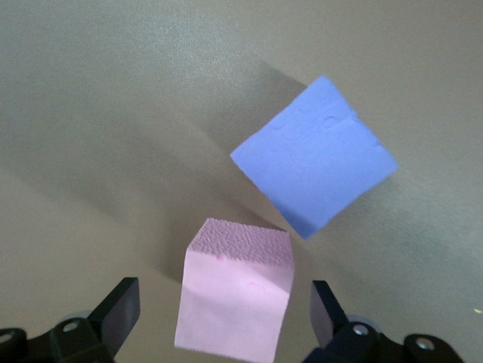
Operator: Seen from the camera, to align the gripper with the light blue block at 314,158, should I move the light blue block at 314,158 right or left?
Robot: left
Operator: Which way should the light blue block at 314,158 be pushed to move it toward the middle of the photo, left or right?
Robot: left
